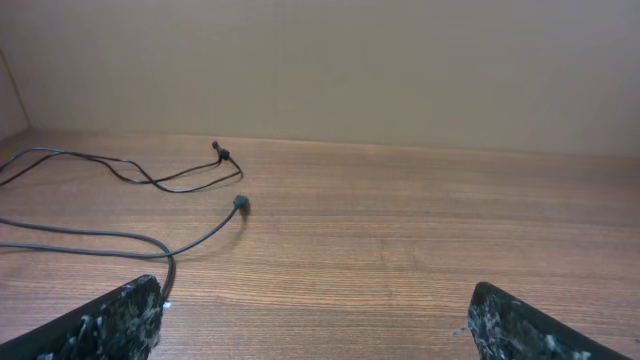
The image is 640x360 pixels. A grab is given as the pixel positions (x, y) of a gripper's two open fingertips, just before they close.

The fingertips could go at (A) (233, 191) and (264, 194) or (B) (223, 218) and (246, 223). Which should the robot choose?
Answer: B

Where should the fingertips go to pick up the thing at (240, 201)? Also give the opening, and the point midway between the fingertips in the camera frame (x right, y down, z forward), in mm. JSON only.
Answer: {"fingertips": [[218, 213], [253, 217]], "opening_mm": 44, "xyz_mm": [-105, 43, 400]}

